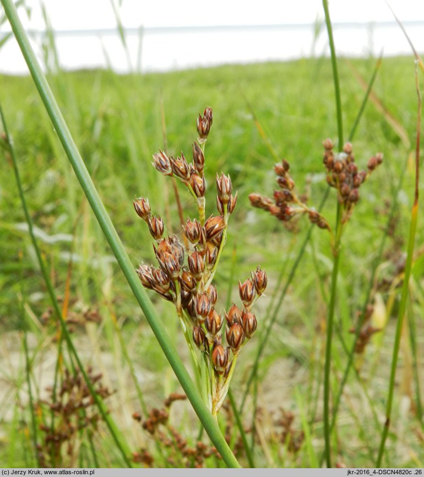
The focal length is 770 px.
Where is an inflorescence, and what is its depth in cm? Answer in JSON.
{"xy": [200, 270], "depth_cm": 10.9}
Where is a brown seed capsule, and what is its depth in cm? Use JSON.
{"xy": [198, 158], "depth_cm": 11.1}
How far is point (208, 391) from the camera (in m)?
0.11
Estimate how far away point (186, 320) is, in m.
0.11
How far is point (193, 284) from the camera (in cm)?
11.0
